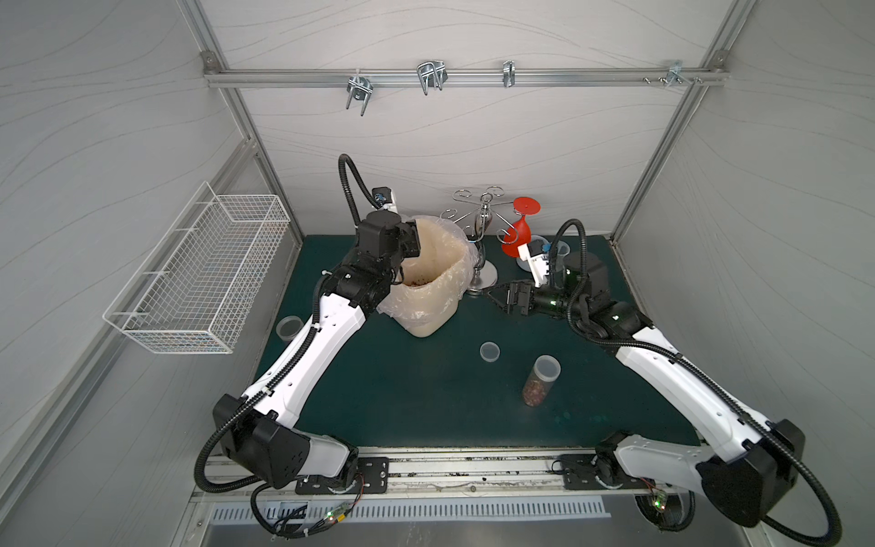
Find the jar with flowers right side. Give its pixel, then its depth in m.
(547, 368), 0.741 m
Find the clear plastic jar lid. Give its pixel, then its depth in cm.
(489, 352), 94.7 cm
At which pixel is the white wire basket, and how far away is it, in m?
(198, 289), 0.698 m
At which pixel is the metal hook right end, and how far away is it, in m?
(675, 70), 0.780 m
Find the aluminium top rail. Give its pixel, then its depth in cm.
(212, 78), 79.0 cm
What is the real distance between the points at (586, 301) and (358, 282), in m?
0.374
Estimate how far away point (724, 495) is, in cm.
43.1
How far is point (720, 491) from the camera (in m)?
0.435
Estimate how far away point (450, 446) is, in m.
0.795
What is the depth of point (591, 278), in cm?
53.8
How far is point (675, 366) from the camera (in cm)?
47.0
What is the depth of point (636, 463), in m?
0.604
